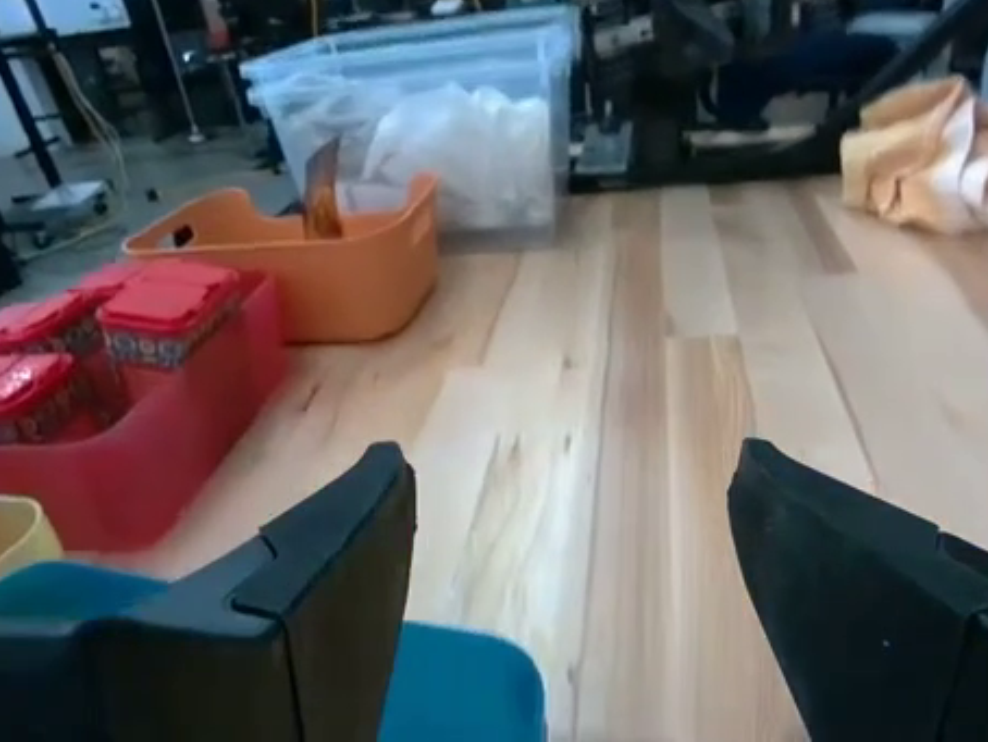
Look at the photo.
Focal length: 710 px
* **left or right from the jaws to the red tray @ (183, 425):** left
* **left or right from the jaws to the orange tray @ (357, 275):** left
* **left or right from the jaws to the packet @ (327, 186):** left
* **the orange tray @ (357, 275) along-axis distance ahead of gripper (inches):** 13.5
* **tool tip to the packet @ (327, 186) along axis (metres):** 0.417
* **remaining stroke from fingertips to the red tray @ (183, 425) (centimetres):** 21.8
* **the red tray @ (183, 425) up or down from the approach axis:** down
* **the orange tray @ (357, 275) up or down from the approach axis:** down
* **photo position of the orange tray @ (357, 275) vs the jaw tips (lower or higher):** higher
